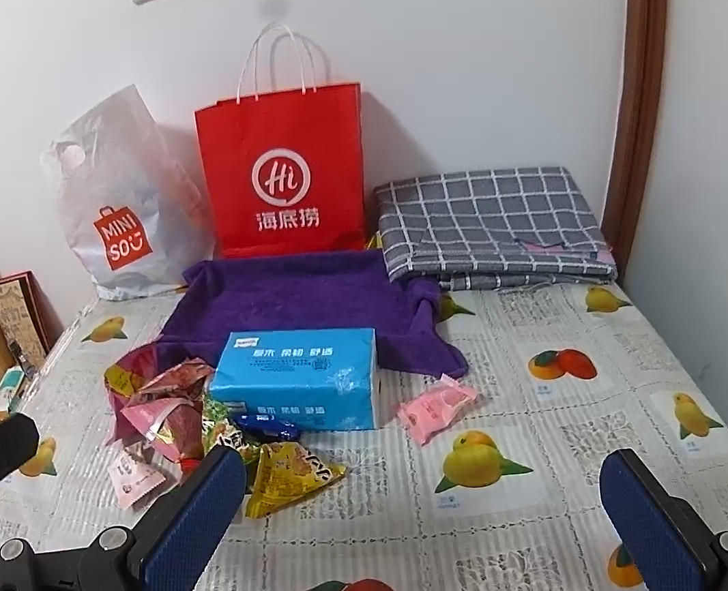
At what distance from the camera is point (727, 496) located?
24.5 cm

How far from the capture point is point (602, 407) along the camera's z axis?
371 mm

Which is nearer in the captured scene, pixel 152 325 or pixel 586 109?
pixel 152 325

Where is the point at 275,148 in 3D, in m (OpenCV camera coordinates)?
(-0.127, -0.205, 0.554)

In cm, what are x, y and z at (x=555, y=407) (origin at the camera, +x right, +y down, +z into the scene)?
(19.2, 11.2, 38.3)

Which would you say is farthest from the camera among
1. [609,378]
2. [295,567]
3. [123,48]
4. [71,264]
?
[71,264]

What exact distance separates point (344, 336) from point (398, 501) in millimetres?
170

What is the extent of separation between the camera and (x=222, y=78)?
0.599 m

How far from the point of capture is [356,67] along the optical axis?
60.0cm

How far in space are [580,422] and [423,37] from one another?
590 mm

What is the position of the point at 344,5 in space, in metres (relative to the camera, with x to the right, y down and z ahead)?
(-0.046, -0.451, 0.541)

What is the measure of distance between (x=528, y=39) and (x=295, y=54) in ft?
1.227

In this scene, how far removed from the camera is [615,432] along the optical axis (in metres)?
0.341

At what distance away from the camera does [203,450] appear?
0.345 metres

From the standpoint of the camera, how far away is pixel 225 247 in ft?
2.110

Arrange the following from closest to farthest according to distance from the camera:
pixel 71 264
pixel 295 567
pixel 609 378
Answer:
pixel 295 567 → pixel 609 378 → pixel 71 264

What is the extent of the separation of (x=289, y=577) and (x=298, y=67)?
0.665m

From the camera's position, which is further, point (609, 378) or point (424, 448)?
point (609, 378)

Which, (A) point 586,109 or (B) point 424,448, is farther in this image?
(A) point 586,109

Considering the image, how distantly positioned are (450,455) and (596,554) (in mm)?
158

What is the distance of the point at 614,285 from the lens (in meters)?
0.565

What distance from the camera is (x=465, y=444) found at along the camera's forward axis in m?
0.360

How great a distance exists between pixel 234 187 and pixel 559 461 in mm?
544
